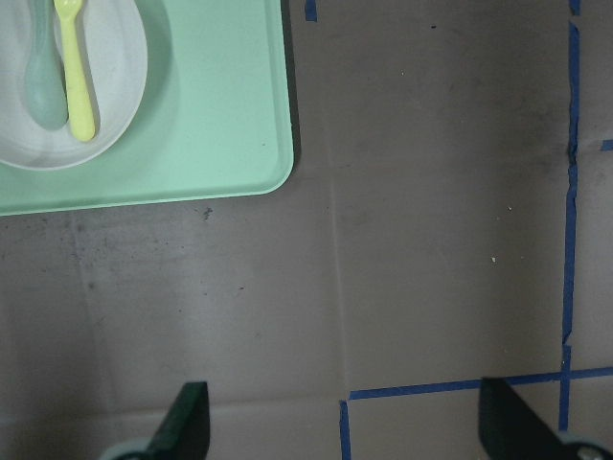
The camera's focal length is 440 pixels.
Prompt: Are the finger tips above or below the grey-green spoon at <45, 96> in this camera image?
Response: below

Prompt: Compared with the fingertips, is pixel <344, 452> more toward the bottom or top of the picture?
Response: bottom

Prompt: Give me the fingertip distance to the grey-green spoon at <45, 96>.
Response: around 392 millimetres

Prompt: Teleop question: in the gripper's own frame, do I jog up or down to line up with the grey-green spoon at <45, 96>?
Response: up

